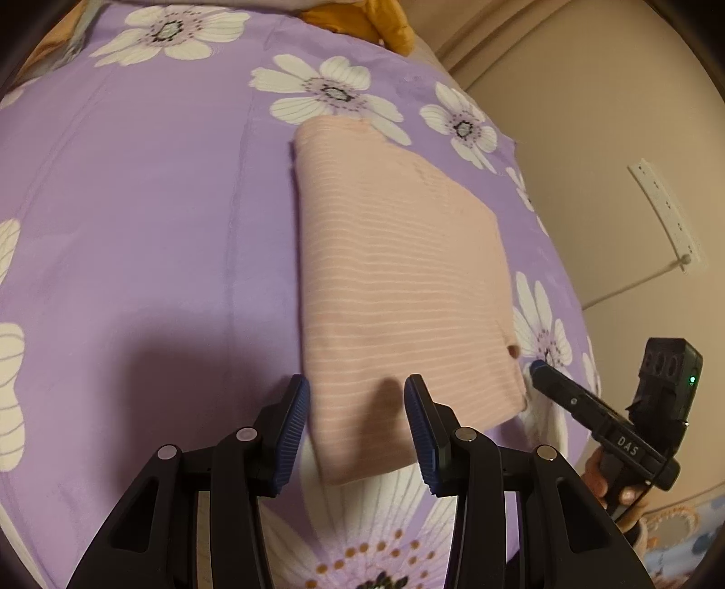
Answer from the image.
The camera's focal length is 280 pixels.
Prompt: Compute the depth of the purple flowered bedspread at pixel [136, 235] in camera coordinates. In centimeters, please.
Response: Roughly 10.7 centimeters.

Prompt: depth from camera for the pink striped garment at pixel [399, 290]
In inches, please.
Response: 5.9 inches or so.

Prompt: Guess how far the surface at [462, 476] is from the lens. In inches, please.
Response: It's roughly 2.6 inches from the lens.

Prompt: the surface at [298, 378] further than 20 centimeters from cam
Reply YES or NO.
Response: NO

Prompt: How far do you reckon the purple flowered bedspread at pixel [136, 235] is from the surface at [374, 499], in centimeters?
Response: I'd say 18.6 centimeters.

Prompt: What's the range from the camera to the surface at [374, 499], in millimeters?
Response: 122 millimeters.

